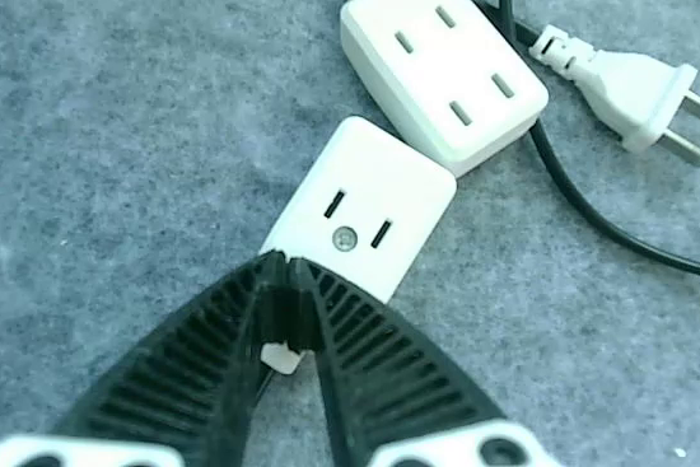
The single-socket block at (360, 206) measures 2.7 centimeters across.
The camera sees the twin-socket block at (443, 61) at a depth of 12.8 centimeters.
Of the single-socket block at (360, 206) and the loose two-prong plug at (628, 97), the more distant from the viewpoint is the loose two-prong plug.
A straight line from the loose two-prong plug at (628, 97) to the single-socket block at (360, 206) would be 7.5 centimeters long.
